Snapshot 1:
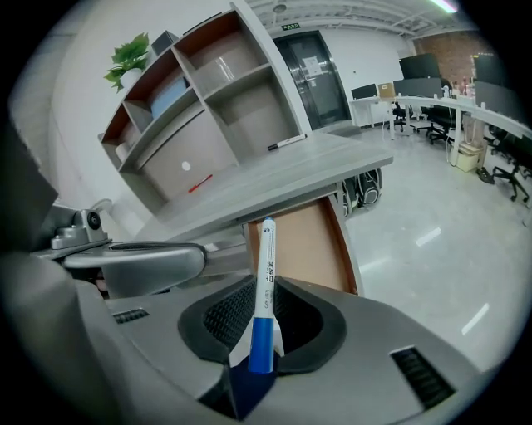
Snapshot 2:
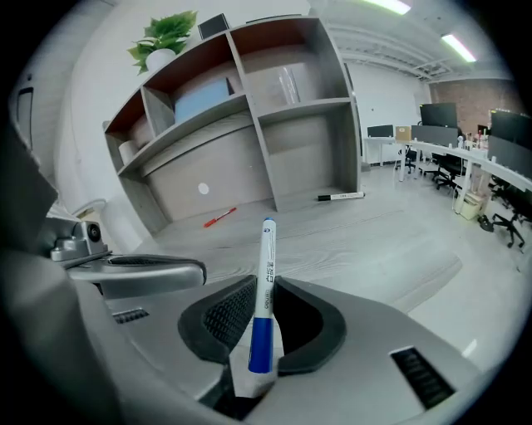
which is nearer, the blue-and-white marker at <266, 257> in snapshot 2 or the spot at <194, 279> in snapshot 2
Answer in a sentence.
The spot at <194, 279> in snapshot 2 is closest.

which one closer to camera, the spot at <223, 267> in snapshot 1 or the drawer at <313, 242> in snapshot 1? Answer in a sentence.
It looks like the drawer at <313, 242> in snapshot 1 is nearer.

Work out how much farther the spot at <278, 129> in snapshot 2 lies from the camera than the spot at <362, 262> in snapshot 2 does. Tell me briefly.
20.6 centimeters, approximately.

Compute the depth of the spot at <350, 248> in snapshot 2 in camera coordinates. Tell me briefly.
Estimated at 19.5 centimeters.

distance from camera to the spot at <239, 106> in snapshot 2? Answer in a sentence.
The depth is 29.4 centimeters.

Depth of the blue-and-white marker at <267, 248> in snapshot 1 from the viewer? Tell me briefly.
Around 12.5 centimeters.

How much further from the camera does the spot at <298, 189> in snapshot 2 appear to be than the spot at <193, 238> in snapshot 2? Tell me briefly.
Just about 9.7 centimeters.

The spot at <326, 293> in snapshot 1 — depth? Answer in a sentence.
It's about 6.9 centimeters away.

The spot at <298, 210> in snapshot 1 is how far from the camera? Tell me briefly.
Maybe 28.8 centimeters.

